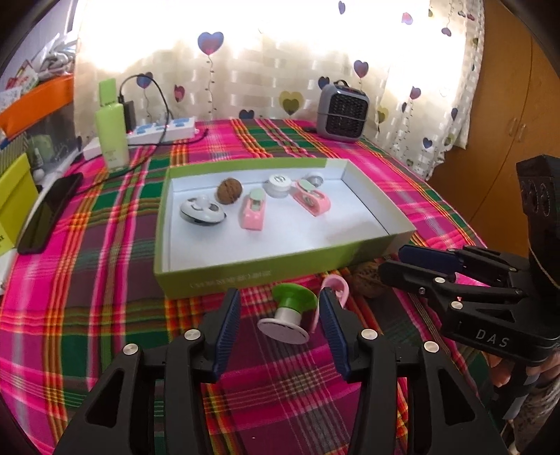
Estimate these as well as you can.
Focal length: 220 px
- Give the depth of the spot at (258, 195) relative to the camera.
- 213 mm
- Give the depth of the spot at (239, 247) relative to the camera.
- 192 mm
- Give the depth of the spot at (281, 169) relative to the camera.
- 261 mm
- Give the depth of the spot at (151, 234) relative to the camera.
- 186 mm
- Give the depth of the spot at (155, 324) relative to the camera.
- 129 mm
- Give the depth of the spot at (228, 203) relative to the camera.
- 226 mm
